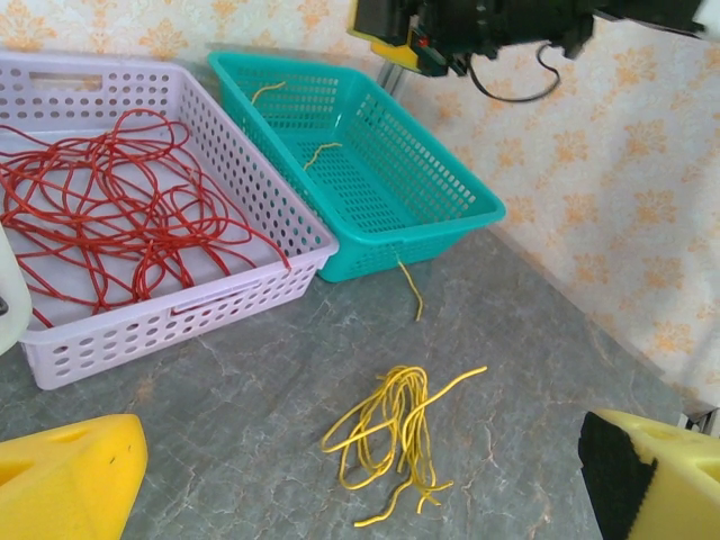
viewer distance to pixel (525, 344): 544 millimetres
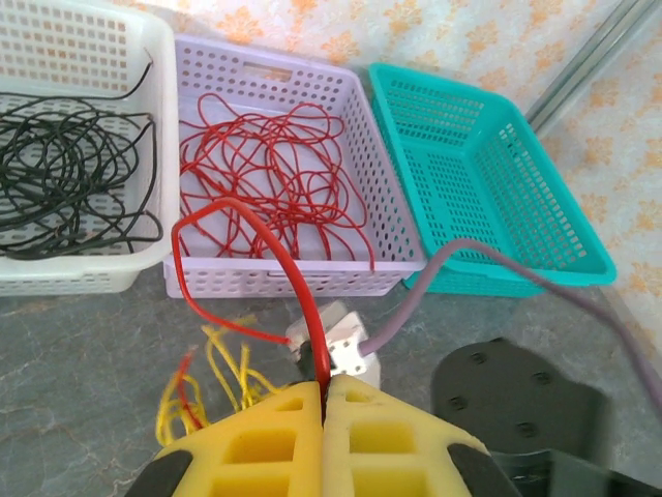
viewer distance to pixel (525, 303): 541 millimetres
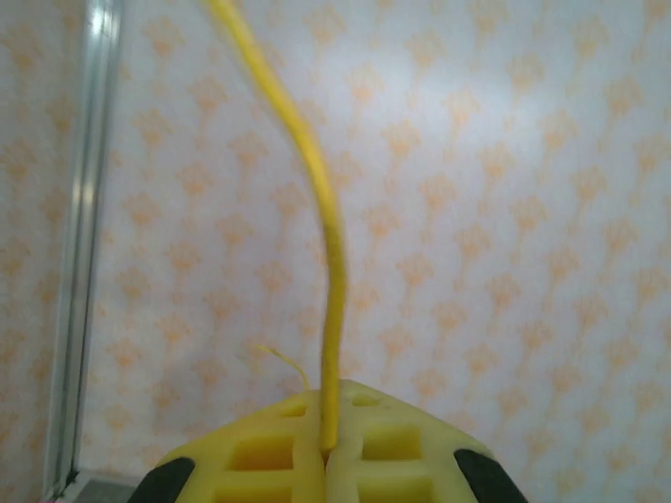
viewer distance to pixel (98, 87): 567 millimetres
